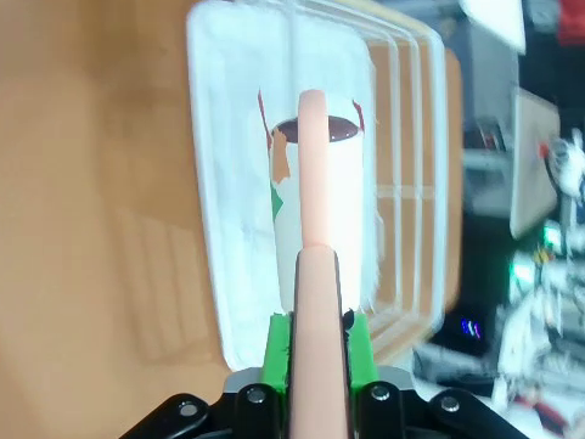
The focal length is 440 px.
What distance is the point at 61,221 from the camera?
1.146 ft

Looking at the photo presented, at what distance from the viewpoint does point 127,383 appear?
0.407m

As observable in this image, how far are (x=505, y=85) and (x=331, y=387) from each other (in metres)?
4.585

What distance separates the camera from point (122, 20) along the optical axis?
0.366 meters

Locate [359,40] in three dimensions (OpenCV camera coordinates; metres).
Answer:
(0.099, -0.270, 0.623)

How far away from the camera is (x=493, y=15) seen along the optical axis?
3.350ft

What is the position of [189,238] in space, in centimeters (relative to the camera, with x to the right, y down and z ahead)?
(-10.9, 2.0, 45.4)

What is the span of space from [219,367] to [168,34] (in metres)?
0.374

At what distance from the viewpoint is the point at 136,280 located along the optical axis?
0.411m

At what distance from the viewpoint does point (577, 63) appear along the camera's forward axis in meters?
3.680

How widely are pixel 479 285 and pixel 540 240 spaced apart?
0.619 metres

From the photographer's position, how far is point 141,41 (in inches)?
15.14

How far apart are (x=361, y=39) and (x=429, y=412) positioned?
2.059 feet

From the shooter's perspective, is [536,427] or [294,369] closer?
[294,369]

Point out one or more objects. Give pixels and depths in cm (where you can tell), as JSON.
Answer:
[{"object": "white roll", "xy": [343, 210]}, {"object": "handle", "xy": [318, 387], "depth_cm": 10.9}]

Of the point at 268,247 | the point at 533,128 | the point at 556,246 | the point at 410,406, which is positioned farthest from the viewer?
the point at 556,246

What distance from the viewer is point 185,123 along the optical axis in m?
0.437

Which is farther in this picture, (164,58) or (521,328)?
(521,328)
